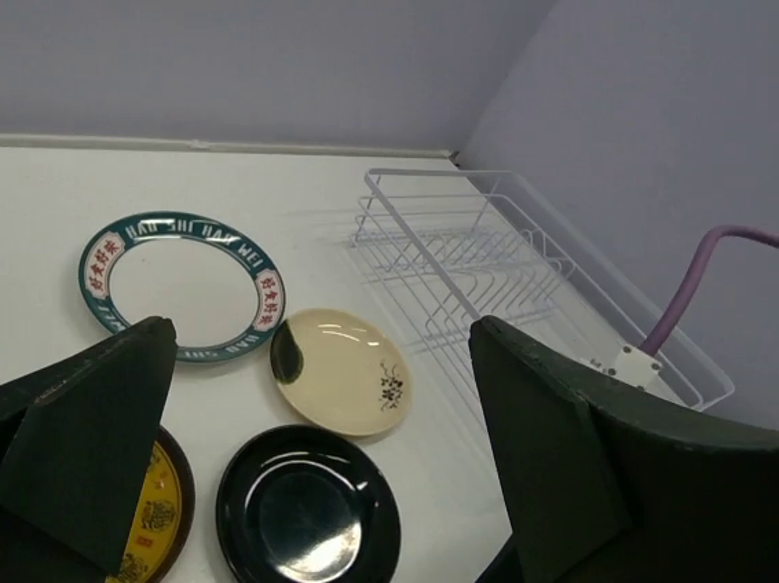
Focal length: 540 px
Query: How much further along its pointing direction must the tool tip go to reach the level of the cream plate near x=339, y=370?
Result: 17.6 cm.
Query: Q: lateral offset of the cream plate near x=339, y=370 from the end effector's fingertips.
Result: 0.3 cm to the right.
